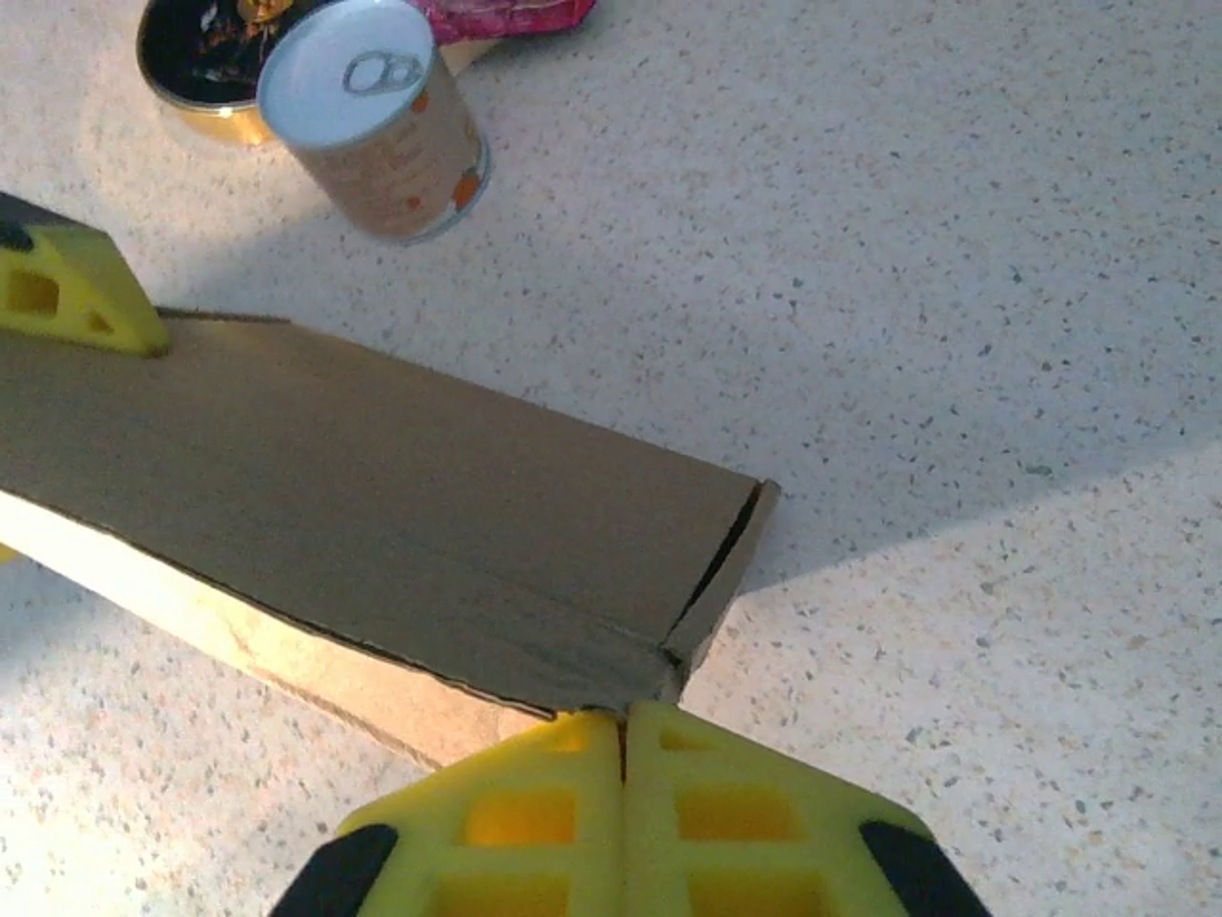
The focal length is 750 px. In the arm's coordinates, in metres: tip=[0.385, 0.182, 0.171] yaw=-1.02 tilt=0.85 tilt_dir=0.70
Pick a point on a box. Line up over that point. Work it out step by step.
Box: pixel (451, 562)
Going straight down, the gripper lands at: (713, 755)
Offset right in the image ≈ -0.036 m
Offset up in the image ≈ 0.031 m
Image right, in the arm's axes = (cos(yaw), sin(yaw)) = (cos(-1.02), sin(-1.02)) = (0.523, -0.852)
Image up, in the arm's axes = (-sin(yaw), cos(yaw)) = (0.852, 0.523)
Move = offset right × image right + offset up × image up = -0.036 × (0.523, -0.852) + 0.031 × (0.852, 0.523) = (0.008, 0.047) m
Goal = tip + move = (0.385, 0.182) + (0.008, 0.047) = (0.393, 0.229) m
Length of the move = √(0.008² + 0.047²) = 0.048 m
Lined up to begin with (within 0.02 m)? 0.048 ≥ 0.02, so no
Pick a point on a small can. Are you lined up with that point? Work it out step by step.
Small can: pixel (358, 90)
Going straight down, the gripper lands at: (713, 755)
Offset right in the image ≈ -0.117 m
Offset up in the image ≈ 0.238 m
Image right, in the arm's axes = (cos(yaw), sin(yaw)) = (cos(-1.02), sin(-1.02)) = (0.523, -0.852)
Image up, in the arm's axes = (-sin(yaw), cos(yaw)) = (0.852, 0.523)
Move = offset right × image right + offset up × image up = -0.117 × (0.523, -0.852) + 0.238 × (0.852, 0.523) = (0.142, 0.224) m
Goal = tip + move = (0.385, 0.182) + (0.142, 0.224) = (0.527, 0.406) m
Length of the move = √(0.142² + 0.224²) = 0.265 m
Lined up (within 0.02 m)? 0.265 ≥ 0.02, so no
